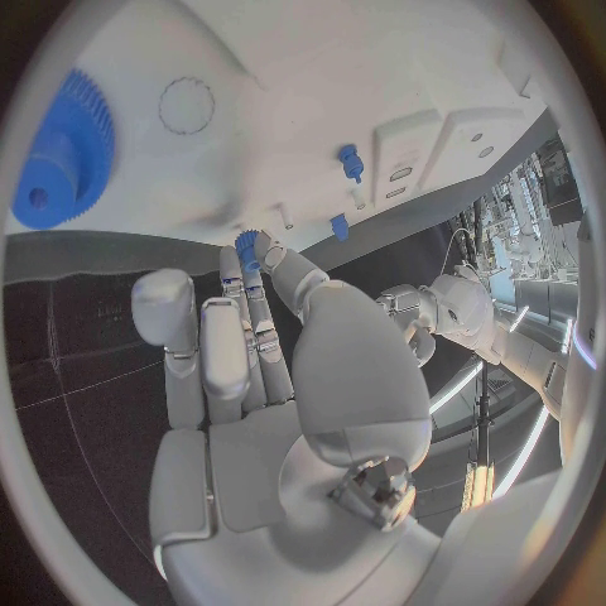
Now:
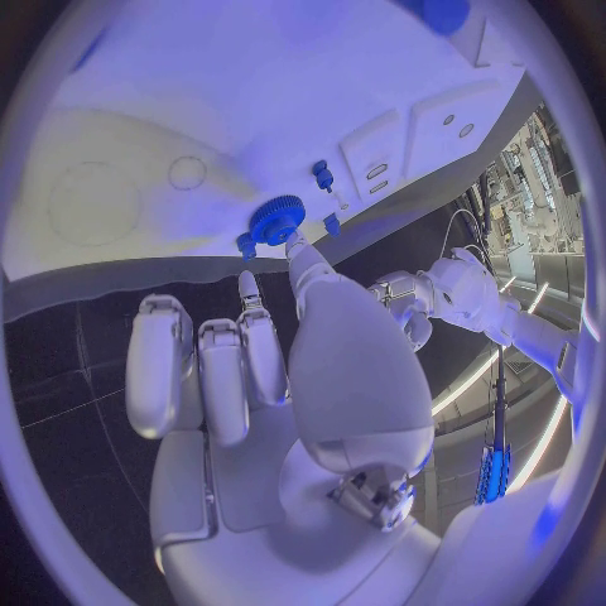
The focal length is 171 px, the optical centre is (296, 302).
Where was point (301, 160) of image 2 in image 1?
[329, 138]
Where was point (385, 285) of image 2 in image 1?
[391, 299]
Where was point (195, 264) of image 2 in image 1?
[178, 249]
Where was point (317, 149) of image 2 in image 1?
[352, 128]
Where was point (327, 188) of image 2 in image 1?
[356, 178]
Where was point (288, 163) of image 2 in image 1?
[316, 135]
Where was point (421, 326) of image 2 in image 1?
[425, 341]
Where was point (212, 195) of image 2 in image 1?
[214, 152]
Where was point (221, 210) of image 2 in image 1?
[221, 178]
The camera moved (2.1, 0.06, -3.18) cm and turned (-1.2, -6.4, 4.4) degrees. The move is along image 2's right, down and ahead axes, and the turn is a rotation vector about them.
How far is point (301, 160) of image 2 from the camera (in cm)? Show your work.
In image 1: (329, 138)
Lens distortion: too large to triangulate
Depth by eye ≈ 11.4 cm
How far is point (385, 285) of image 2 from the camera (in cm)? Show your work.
In image 1: (391, 299)
Lens distortion: too large to triangulate
Depth by eye ≈ 24.5 cm
